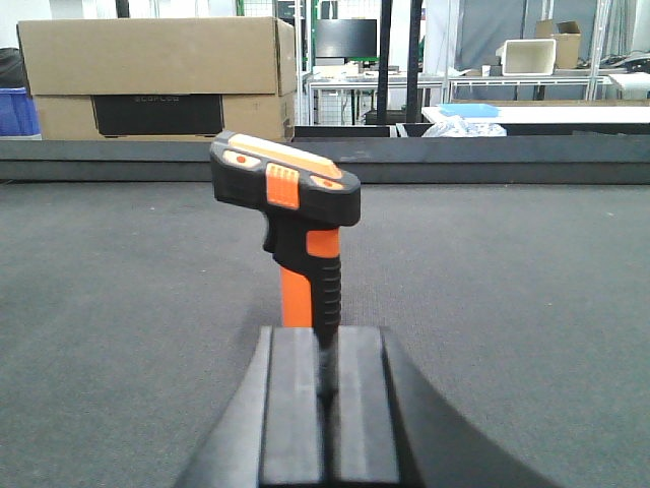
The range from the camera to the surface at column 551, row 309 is 48.0 cm.
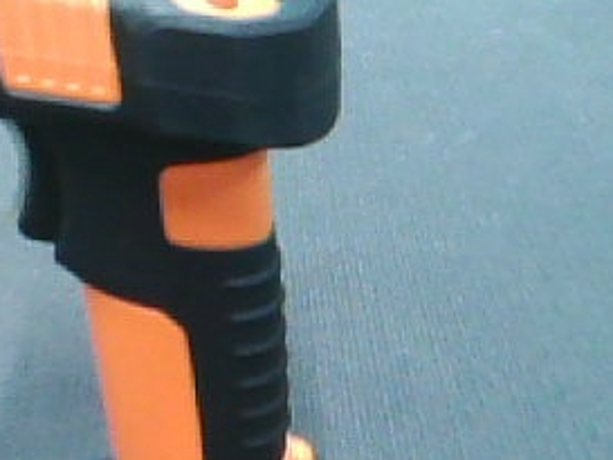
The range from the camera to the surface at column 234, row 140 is 20.1 cm.
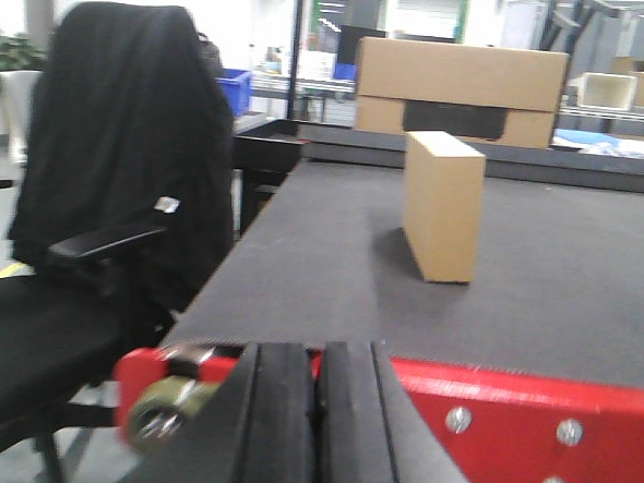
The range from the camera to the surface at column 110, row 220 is 113.5 cm.
